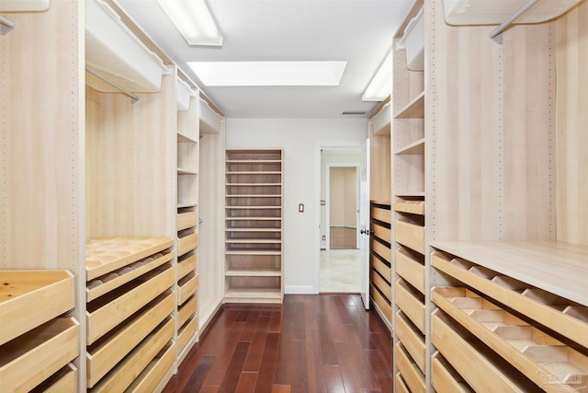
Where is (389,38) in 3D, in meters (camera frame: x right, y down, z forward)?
(0.65, -1.07, 2.17)

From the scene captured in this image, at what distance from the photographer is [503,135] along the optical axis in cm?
153

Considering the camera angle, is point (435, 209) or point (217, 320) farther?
point (217, 320)

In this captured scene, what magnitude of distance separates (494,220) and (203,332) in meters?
2.69

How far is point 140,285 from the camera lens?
5.99 ft

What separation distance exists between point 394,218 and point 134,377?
181cm

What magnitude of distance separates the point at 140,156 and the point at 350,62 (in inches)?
69.3

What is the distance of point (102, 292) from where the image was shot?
1.45 meters

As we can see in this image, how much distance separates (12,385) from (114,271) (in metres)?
0.71

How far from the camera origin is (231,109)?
387 centimetres

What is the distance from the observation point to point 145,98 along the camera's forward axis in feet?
7.66

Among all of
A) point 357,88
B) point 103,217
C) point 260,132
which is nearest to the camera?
point 103,217

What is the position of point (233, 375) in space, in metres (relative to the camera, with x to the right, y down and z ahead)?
(-0.44, 1.31, 2.33)

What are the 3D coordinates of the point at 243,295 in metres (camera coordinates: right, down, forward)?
(-0.62, 1.23, 3.96)

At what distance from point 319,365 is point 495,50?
92.8 inches

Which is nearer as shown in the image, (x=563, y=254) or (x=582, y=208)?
(x=563, y=254)

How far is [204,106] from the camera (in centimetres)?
332

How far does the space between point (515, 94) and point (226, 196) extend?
10.3 ft

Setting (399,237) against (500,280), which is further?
(399,237)

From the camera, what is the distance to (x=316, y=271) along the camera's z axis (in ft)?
14.1

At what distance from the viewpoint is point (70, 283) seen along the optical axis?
4.15 feet

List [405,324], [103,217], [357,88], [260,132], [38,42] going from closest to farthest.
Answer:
[38,42] < [405,324] < [103,217] < [357,88] < [260,132]

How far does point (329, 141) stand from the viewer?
429cm
